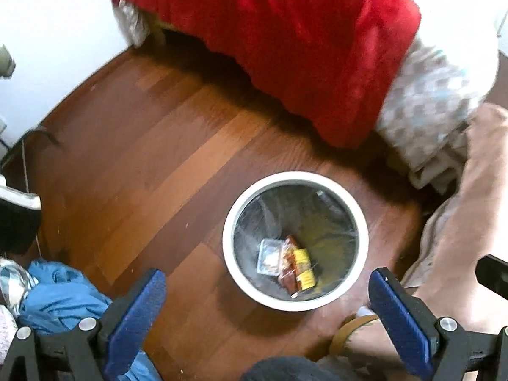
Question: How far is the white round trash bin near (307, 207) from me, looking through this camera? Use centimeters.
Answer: 54.4 centimeters.

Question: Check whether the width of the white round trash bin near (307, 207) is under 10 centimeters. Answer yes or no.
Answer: No.

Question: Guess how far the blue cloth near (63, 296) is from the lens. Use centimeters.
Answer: Maybe 42.7 centimeters.

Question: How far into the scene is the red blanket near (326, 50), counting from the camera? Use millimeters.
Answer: Roughly 561 millimeters.

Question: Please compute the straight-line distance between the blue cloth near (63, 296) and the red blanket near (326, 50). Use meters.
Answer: Straight line: 0.864 meters.

